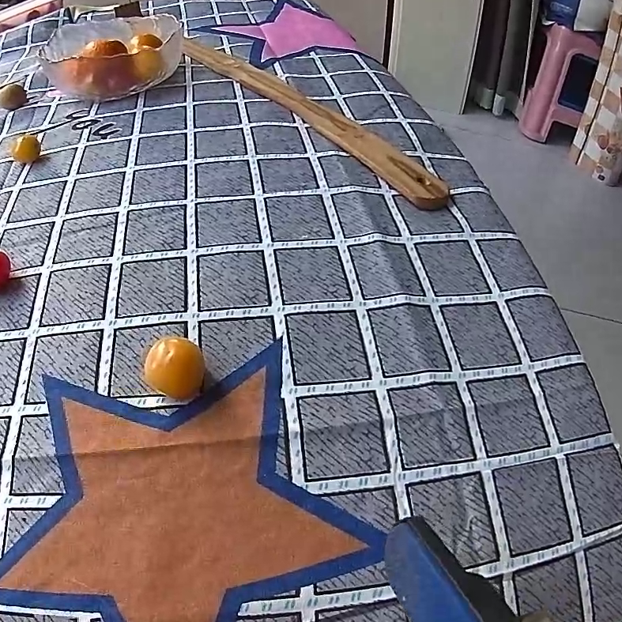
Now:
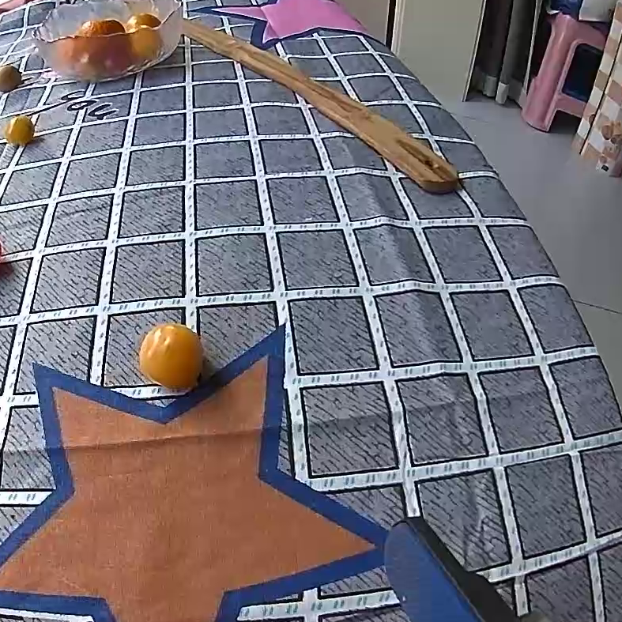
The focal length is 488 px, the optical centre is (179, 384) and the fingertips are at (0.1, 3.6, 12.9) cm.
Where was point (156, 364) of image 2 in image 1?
[160, 375]
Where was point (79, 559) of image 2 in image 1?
[87, 559]
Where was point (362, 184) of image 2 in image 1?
[356, 201]
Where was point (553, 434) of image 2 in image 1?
[540, 438]
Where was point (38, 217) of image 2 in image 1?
[45, 234]
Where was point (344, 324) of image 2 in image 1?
[339, 336]
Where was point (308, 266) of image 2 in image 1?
[304, 282]
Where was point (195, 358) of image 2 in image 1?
[197, 369]
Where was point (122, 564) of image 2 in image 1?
[128, 564]
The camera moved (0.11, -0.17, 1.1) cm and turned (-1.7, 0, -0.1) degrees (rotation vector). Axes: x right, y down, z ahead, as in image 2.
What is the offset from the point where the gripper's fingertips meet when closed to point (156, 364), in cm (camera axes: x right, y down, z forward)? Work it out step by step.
Match in image 1: (160, 375)
Lens distortion: small
Without the rotation = (160, 375) rotated by (1.7, 0, 0.1) degrees = (160, 360)
Disparity in x = 160 - 156 = 4 px, too small to triangulate
Depth by eye ≈ 17.9 cm
Right of the camera = (x - centre x) * depth / focal length = (156 - 179) * 17.9 / 488 = -0.8 cm
Down from the camera = (y - centre y) * depth / focal length = (364 - 384) * 17.9 / 488 = -0.7 cm
Offset = (right, down, depth) - fingertips = (-0.8, -0.7, 17.9) - (0.1, 3.6, 12.9) = (-0.9, -4.3, 5.0) cm
Between the fingers? no
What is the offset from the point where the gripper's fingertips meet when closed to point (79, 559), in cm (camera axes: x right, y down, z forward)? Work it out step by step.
Match in image 1: (87, 559)
Lens distortion: small
Without the rotation = (87, 559) rotated by (1.7, 0, 0.1) degrees = (88, 543)
Disparity in y = 543 - 559 = -16 px
Pixels from centre = 543 - 384 = 159 px
Depth = (focal length * move down - pixels from centre * move ahead) / disparity = (488 * (-0.17) - 159 * 1.1) / (-16) = (-82.96 - 174.9) / (-16) = -257.86 / (-16) = 16.1 cm
Right of the camera ≈ -3.5 cm
Down from the camera ≈ 6.1 cm
Offset = (right, down, depth) - fingertips = (-3.5, 6.1, 16.1) - (0.1, 3.6, 12.9) = (-3.6, 2.5, 3.2) cm
Between the fingers? no
